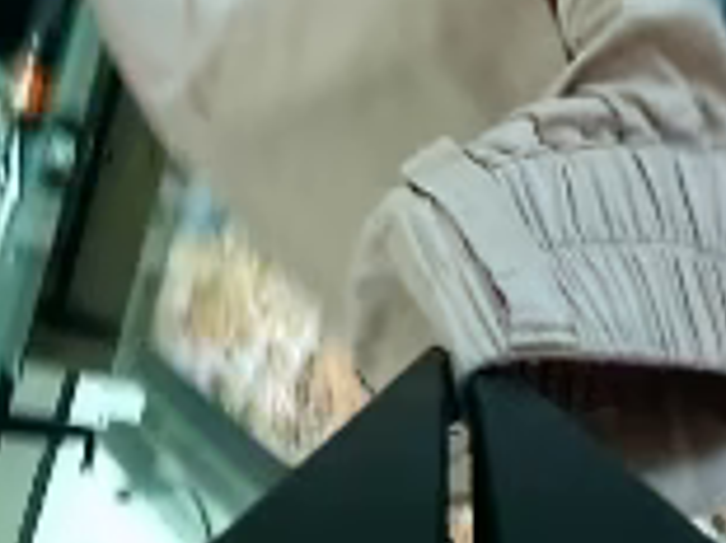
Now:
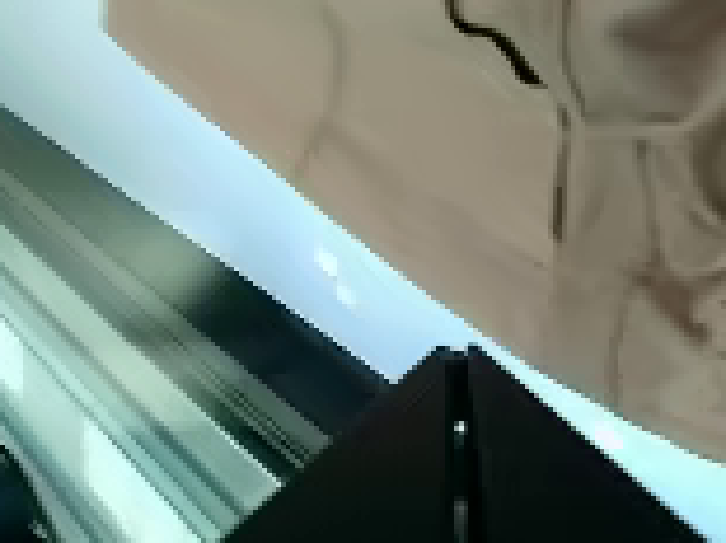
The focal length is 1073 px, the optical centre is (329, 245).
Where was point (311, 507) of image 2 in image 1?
on the gripper
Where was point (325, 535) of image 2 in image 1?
on the gripper
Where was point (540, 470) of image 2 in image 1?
on the gripper
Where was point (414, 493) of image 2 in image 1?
on the gripper
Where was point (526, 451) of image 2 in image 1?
on the gripper
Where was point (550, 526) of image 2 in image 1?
on the gripper
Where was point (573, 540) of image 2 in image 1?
on the gripper
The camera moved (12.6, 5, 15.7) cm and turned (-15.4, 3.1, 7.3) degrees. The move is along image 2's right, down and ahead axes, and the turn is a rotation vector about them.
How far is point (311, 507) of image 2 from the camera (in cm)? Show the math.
Match in image 1: it moves with the camera, so can't triangulate
Depth ≈ 11.2 cm
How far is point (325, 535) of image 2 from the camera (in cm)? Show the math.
Match in image 1: it moves with the camera, so can't triangulate
Depth ≈ 10.6 cm
